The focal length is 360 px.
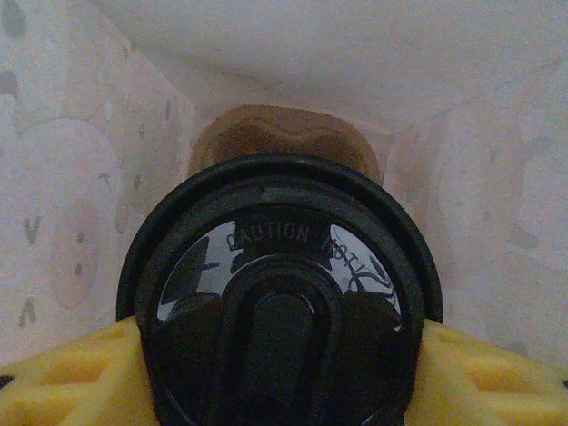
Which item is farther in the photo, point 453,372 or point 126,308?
point 126,308

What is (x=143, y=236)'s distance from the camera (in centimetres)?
9.1

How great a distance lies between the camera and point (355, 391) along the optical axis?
8.3 cm

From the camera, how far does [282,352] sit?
0.262ft

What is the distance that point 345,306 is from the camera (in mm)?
83

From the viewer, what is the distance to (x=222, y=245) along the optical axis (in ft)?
0.271

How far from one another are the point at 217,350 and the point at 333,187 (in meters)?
0.047

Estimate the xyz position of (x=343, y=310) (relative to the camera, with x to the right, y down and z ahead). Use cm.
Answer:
(1.4, 2.2, 8.3)

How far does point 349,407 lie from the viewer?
83 mm

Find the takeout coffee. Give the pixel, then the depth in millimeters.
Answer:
(280,267), 81 millimeters

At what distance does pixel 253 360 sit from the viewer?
0.261ft

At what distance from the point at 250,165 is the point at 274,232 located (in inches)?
0.78

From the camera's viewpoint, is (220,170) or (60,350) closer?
(60,350)

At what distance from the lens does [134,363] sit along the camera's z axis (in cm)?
7.4

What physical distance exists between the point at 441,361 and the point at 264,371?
37mm

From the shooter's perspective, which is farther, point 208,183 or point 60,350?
point 208,183

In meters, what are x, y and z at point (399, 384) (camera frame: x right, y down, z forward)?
(0.023, 0.035, 0.073)

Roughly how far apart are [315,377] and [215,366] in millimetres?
23
